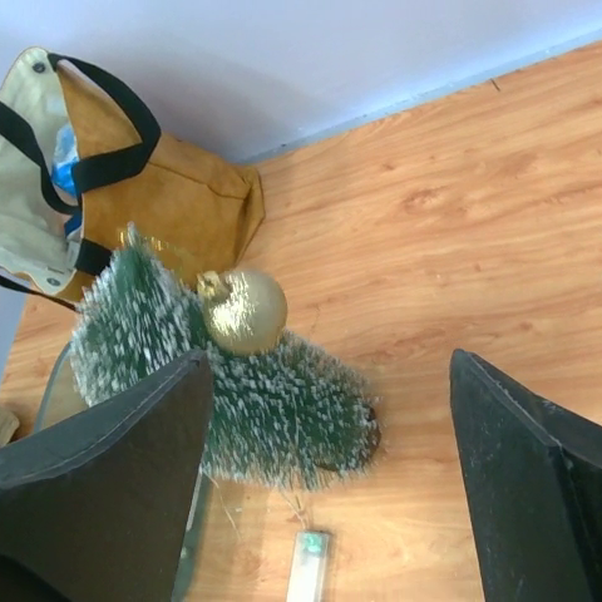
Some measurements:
1. I'm about to grab the gold ball ornament near (243, 300). How wide is it? Answer in centimeters.
3.6 cm.
2. Let me know the depth of the gold ball ornament near (243, 300). Answer in centimeters.
22.9 cm.
